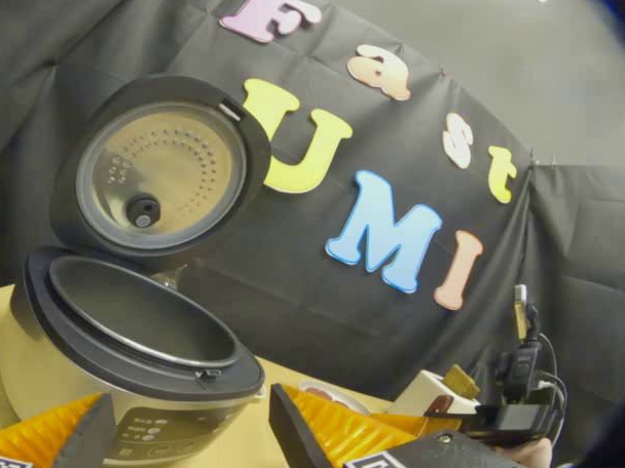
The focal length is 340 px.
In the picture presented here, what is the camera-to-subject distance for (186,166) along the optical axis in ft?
1.155

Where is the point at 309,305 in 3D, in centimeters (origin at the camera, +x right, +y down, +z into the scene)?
(0.0, 23.4, 94.7)

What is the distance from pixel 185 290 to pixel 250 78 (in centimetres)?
74.1

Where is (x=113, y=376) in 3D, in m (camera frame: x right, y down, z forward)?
(-0.103, 0.093, 0.142)

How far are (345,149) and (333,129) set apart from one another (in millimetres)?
78

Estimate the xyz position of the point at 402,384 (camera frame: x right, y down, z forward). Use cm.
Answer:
(40.6, 63.8, 113.8)

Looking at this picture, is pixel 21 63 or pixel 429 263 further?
pixel 429 263

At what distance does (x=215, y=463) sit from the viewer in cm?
27.0

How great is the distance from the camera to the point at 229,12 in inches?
35.32

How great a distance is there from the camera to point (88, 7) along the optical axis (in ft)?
1.869

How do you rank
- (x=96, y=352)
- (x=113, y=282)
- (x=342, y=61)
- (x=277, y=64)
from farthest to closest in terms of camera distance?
1. (x=342, y=61)
2. (x=277, y=64)
3. (x=113, y=282)
4. (x=96, y=352)

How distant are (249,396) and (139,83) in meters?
0.329

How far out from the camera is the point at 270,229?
0.893 metres

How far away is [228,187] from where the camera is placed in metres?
0.402

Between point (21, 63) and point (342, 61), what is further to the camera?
point (342, 61)

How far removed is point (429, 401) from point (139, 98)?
852 mm

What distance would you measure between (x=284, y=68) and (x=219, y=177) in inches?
30.56

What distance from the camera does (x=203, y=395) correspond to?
18.3 centimetres

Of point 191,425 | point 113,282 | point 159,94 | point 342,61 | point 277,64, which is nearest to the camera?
point 191,425

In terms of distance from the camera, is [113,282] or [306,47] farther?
[306,47]

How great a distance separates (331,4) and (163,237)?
140.2 cm

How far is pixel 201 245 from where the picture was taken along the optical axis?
41.5 cm

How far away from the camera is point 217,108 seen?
314 millimetres
